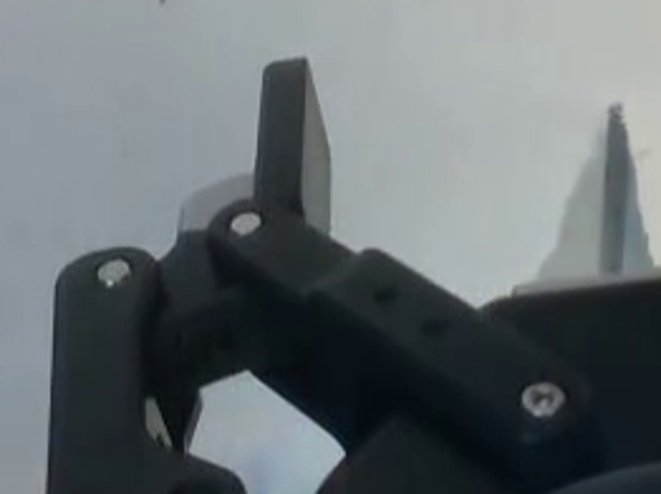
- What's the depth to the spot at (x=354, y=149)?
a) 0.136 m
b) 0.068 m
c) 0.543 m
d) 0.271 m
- c)
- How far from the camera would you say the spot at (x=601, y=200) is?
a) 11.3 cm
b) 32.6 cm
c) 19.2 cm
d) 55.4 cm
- d)
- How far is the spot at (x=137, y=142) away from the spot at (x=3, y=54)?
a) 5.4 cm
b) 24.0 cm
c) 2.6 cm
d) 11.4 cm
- a)
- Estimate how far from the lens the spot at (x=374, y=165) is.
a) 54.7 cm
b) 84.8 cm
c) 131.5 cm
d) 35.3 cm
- a)
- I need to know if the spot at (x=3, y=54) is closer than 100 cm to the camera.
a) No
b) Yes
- b)
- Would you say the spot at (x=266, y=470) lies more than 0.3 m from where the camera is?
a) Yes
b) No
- a)
